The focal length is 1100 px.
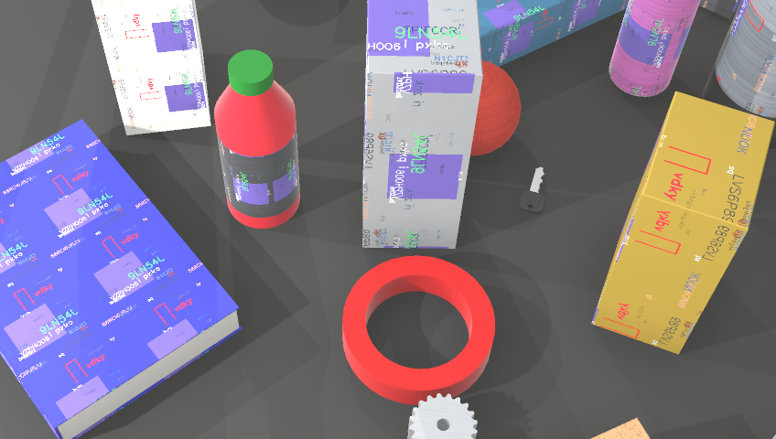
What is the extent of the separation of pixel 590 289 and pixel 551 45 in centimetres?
24.8

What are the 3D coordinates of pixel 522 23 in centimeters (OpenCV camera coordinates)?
(11.3, -16.4, 91.8)

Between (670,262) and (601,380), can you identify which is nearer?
(670,262)

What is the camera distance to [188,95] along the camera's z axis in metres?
0.866

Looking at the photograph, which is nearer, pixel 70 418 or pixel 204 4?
pixel 70 418

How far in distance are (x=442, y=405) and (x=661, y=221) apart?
0.192 m

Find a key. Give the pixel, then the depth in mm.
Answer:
(533,195), 871 mm

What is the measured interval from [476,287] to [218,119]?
0.722ft

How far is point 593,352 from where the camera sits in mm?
798

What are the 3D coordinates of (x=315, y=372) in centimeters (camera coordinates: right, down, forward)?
(-5.2, 10.9, 78.2)

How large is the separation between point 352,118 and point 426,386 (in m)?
0.260

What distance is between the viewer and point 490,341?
773 mm

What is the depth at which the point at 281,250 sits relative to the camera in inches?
32.99

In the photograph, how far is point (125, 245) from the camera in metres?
0.797

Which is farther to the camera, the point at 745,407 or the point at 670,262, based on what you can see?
the point at 745,407

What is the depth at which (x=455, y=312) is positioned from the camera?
2.667ft

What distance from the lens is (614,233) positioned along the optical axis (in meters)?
0.857

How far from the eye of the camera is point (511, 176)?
0.885 metres
